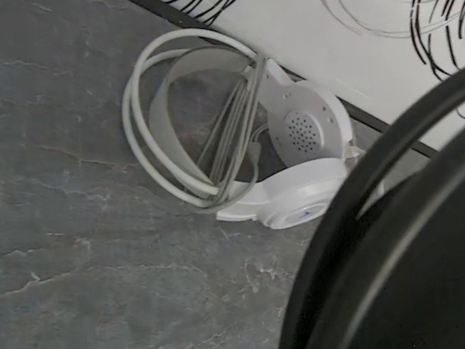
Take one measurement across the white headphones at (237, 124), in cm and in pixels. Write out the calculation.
True size: about 16.3 cm
Edge pixels: (194, 205), (273, 59)
Apparent size = sqrt((273 - 194)^2 + (205 - 59)^2) = 166 px
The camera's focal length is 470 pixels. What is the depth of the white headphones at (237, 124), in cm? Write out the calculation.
Depth = focal length * true size / apparent size = 470 * 16.3 / 166 = 46.2 cm
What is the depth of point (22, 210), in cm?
33.3
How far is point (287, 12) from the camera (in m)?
0.559
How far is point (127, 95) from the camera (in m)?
0.419
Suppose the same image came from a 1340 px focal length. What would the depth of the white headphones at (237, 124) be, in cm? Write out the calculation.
Depth = focal length * true size / apparent size = 1340 * 16.3 / 166 = 131.6 cm
